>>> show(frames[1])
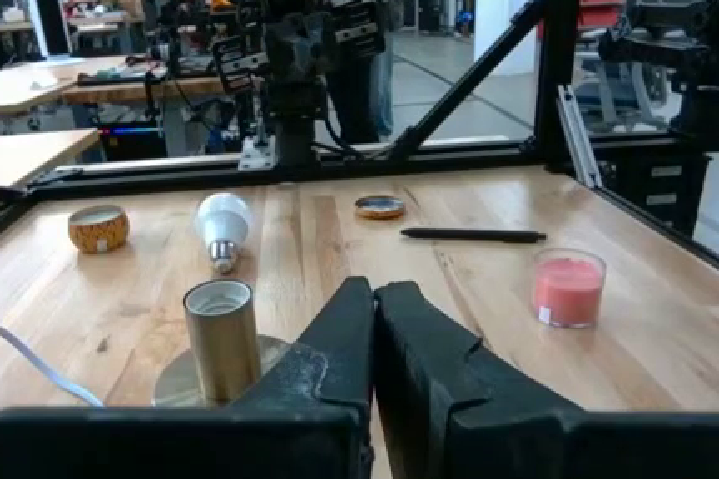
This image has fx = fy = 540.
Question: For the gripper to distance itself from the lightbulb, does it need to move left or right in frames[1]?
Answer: Right.

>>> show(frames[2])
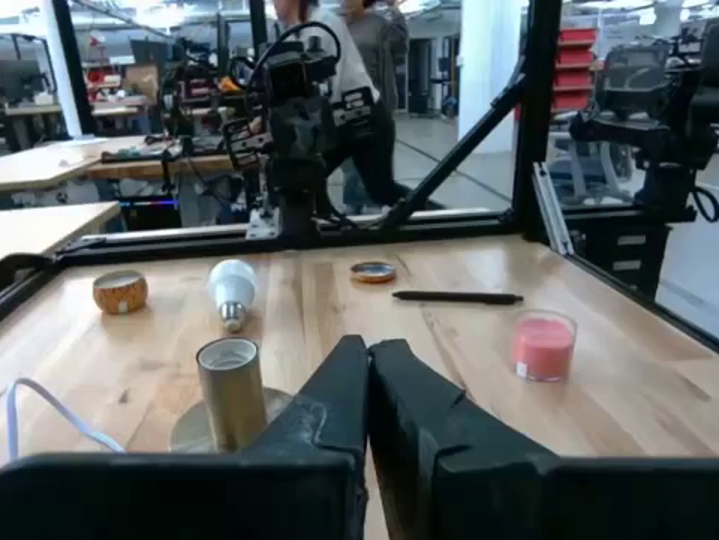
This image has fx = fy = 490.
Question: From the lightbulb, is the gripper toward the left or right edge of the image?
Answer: Right.

